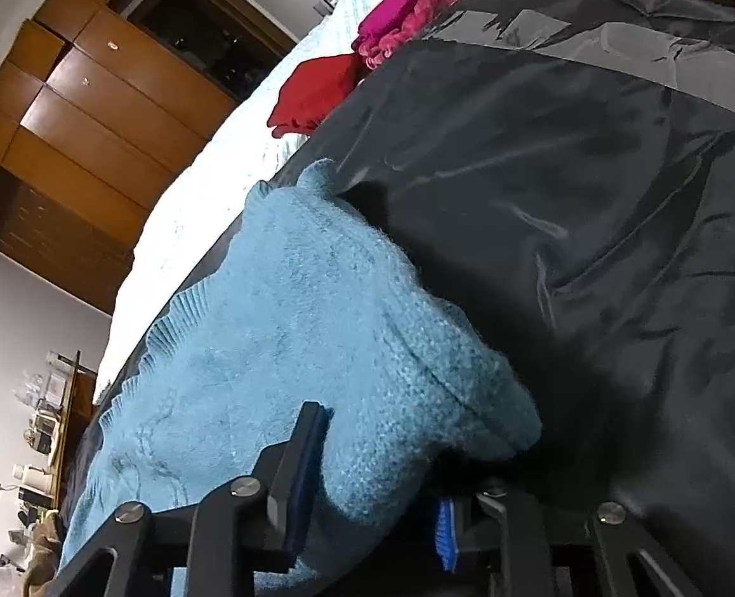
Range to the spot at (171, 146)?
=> The distance between the lens and the spot at (171, 146) is 106.7 in.
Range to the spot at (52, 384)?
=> The distance between the lens and the spot at (52, 384) is 84.5 in.
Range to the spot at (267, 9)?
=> The distance between the lens and the spot at (267, 9) is 112.2 in.
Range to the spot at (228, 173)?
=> The distance between the lens and the spot at (228, 173) is 45.9 in.
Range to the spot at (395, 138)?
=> The distance between the lens and the spot at (395, 138) is 9.5 in.
